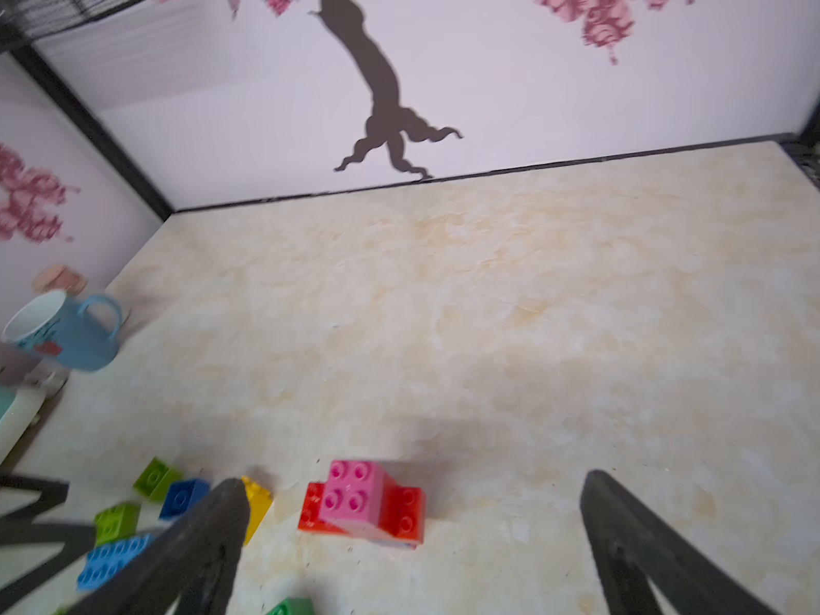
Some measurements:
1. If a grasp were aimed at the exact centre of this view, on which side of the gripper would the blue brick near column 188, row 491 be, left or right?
left
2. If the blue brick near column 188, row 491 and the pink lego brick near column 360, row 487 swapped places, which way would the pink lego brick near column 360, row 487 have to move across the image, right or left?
left
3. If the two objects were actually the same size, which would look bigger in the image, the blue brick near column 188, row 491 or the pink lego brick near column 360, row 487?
the pink lego brick
